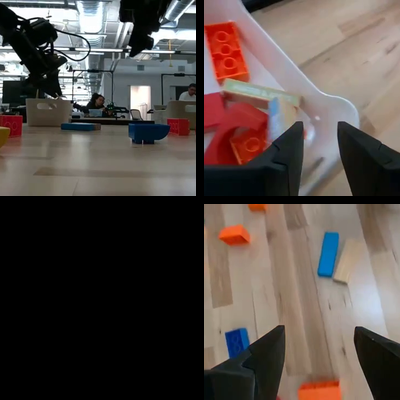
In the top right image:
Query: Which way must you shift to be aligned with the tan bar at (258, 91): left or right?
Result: Left
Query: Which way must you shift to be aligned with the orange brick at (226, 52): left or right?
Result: Left
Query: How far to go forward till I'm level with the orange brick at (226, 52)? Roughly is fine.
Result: 4in
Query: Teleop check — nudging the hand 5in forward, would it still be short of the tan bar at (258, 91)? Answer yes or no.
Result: No
